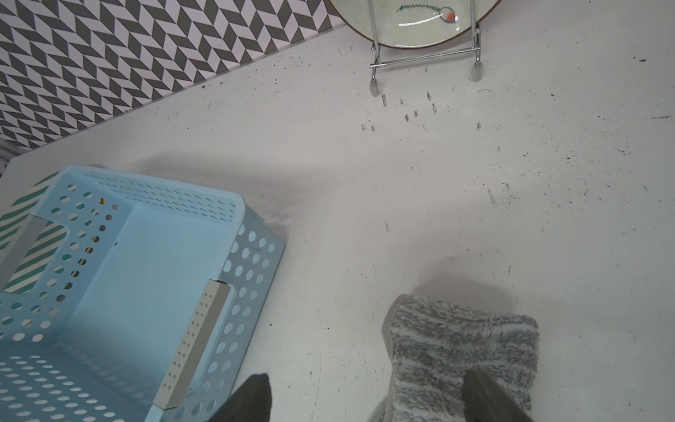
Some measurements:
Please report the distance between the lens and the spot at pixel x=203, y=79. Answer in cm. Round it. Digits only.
50
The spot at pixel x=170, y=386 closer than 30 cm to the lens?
yep
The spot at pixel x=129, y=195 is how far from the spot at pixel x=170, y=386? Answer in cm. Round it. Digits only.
27
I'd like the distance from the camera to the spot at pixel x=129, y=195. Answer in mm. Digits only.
358
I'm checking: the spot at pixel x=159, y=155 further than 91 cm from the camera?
nope
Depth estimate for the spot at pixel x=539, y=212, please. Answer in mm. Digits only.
226
